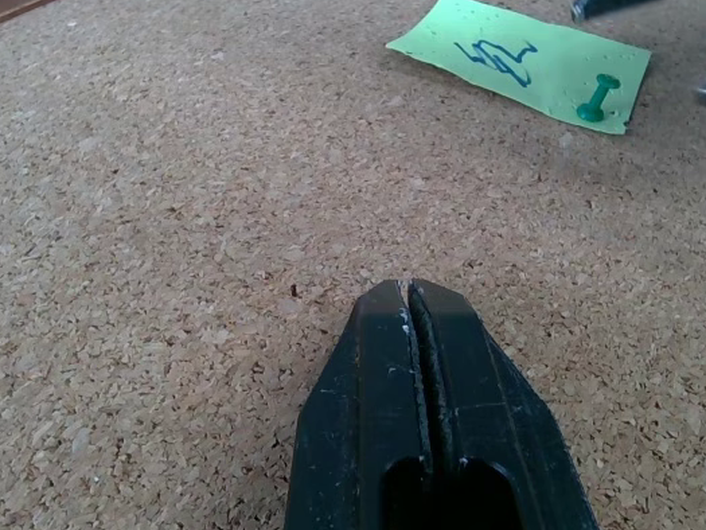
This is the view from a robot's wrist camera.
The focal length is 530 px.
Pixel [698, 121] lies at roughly 0.16 meters from the camera.
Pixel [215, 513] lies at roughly 0.08 meters from the camera.
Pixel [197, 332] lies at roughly 0.10 meters from the camera.
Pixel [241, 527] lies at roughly 0.08 meters from the camera.
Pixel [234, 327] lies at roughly 0.10 meters from the camera.
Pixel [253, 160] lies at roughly 0.14 meters from the camera.
